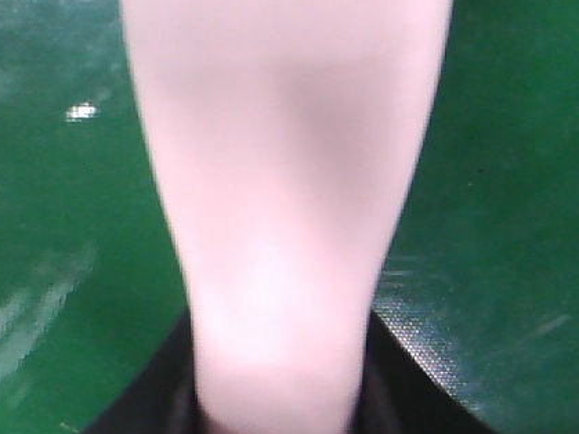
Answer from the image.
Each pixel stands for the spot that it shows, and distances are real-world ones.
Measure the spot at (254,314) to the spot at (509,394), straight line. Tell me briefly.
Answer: Somewhere around 12.5 centimetres.
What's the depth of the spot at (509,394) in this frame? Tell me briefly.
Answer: 19.1 centimetres or so.
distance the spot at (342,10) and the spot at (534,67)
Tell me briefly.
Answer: 9.2 centimetres
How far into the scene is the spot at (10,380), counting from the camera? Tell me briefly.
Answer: Roughly 18.2 centimetres from the viewpoint.
